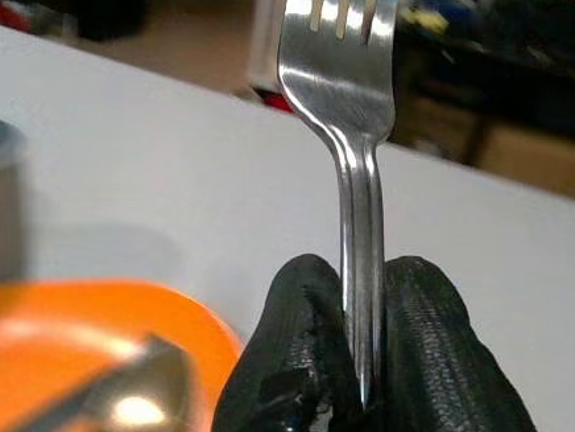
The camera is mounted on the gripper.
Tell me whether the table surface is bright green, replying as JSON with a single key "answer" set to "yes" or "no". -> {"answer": "no"}
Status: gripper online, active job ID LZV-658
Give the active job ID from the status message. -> LZV-658
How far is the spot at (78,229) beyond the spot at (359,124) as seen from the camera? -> Around 23.3 cm, I think.
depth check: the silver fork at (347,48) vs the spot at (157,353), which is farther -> The spot at (157,353) is further.
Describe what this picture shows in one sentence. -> A gripper with dark fingers holds a metal fork upright above a white table, with an orange plate and a blurry shiny metal utensil at the lower left.
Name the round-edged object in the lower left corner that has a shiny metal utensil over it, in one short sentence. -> It is an orange plate.
